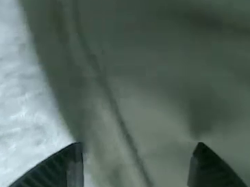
How far from the cloth at [205, 37] is the spot at [215, 8]? Roughly is fine.

12mm

which one is more distant the spot at [194, 132] or the spot at [154, 1]
1) the spot at [194, 132] 2) the spot at [154, 1]

1

Looking at this photo, what's the depth of the cloth at [205, 37]?
1) 192mm 2) 132mm

2

